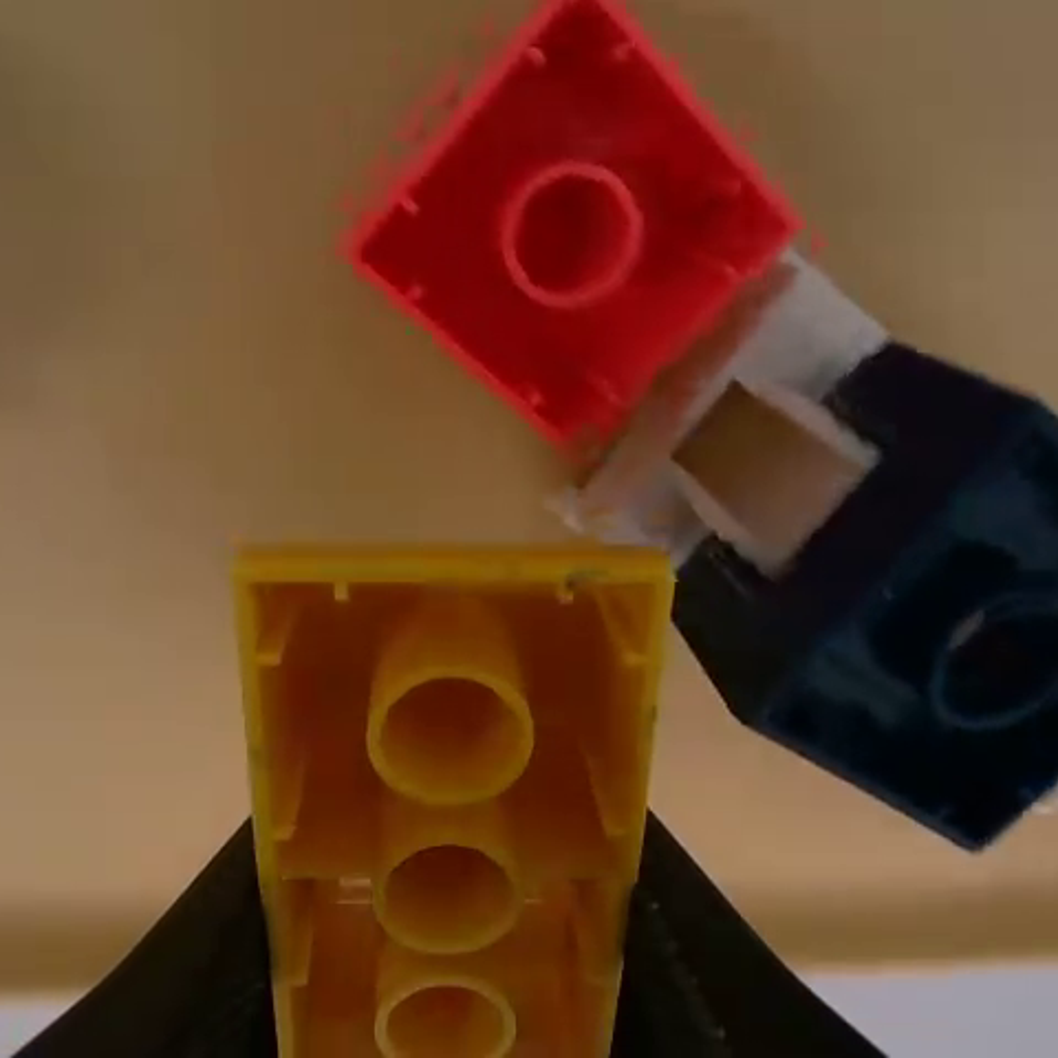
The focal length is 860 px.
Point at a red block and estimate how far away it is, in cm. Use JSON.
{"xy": [666, 210], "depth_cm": 8.5}
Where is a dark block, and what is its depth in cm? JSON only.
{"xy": [942, 583], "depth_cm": 7.6}
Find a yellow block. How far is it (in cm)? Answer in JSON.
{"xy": [450, 827], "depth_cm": 7.1}
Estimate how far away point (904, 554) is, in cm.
7.4
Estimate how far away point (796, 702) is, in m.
0.080
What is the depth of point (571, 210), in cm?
8.4
